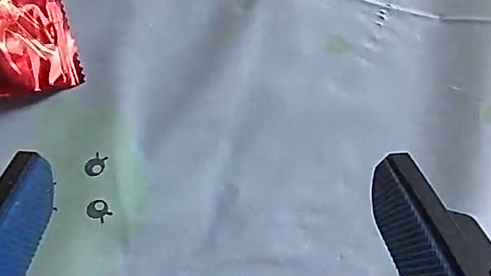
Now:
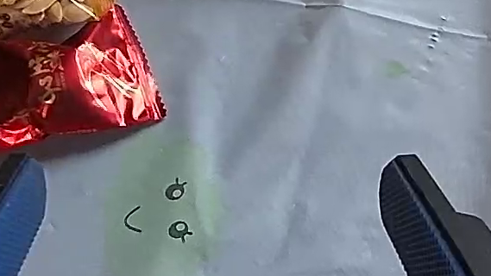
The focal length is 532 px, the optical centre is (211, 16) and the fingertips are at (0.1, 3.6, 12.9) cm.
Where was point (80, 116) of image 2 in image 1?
out of view
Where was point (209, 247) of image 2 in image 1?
[130, 229]
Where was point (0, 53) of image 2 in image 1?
out of view
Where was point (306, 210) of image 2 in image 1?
[237, 192]
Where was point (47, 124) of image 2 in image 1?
out of view
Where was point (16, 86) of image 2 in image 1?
out of view
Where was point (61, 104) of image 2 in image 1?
out of view
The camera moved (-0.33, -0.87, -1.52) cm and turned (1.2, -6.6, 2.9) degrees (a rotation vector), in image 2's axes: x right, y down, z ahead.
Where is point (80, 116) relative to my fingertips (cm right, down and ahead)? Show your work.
Same point in image 1: out of view, so can't triangulate
Estimated depth ≈ 19.2 cm
Right of the camera ≈ -4.9 cm
Down from the camera ≈ 3.7 cm
Offset = (right, down, depth) - fingertips = (-4.9, 3.7, 19.2) - (0.1, 3.6, 12.9) = (-5.0, 0.1, 6.3) cm
Would the fingertips close on that exact spot? no
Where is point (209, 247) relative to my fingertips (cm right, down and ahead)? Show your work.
Same point in image 1: (130, 229)
Lens distortion: too large to triangulate
Estimated depth ≈ 17.1 cm
Right of the camera ≈ -0.1 cm
Down from the camera ≈ 8.0 cm
Offset = (right, down, depth) - fingertips = (-0.1, 8.0, 17.1) - (0.1, 3.6, 12.9) = (-0.2, 4.4, 4.2) cm
Would the fingertips close on that exact spot? no
